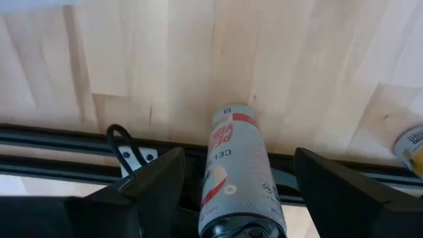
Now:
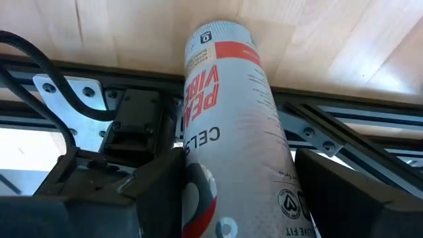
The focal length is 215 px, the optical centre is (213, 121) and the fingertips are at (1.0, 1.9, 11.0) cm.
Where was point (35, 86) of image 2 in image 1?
[120, 153]
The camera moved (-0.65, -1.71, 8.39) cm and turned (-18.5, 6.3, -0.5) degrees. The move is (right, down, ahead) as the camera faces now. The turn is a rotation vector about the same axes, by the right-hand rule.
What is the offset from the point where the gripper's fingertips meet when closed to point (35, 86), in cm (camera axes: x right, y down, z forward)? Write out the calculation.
In image 1: (120, 153)
Lens distortion: small
Without the rotation = (120, 153) rotated by (18.5, -6.3, 0.5) degrees = (90, 82)
Parallax in x = 90 − 35 = 55 px
Pixels from centre = 90 − 213 = -123 px
Depth = (focal length × move right − pixels from centre × move ahead) / parallax = (215 × (-0.65) − (-123) × 8.39) / 55 = (-139.75 − (-1031.97)) / 55 = 892.22 / 55 = 16.2 cm
Right of the camera ≈ -13.6 cm
Down from the camera ≈ -2.7 cm
Offset = (right, down, depth) − fingertips = (-13.6, -2.7, 16.2) − (1.0, 1.9, 11.0) = (-14.6, -4.6, 5.2) cm
Between the fingers? no
